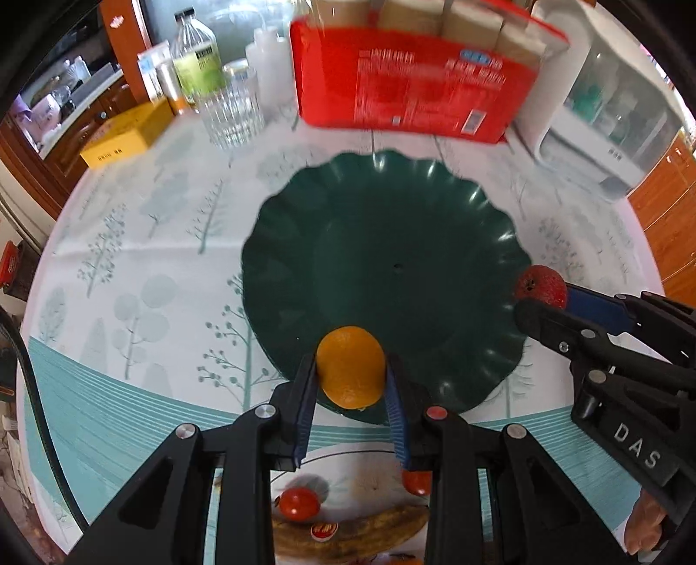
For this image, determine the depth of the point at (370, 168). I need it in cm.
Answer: 23.7 cm
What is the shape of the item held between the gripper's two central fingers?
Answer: Roughly spherical
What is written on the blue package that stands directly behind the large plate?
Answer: The package directly behind the large plate is red, not blue, and its printed text is too indistinct to read reliably.
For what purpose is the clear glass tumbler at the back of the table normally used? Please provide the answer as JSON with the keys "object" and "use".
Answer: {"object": "clear glass tumbler", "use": "holding beverages for drinking"}
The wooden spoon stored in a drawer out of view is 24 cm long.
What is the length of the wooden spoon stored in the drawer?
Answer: 24 cm
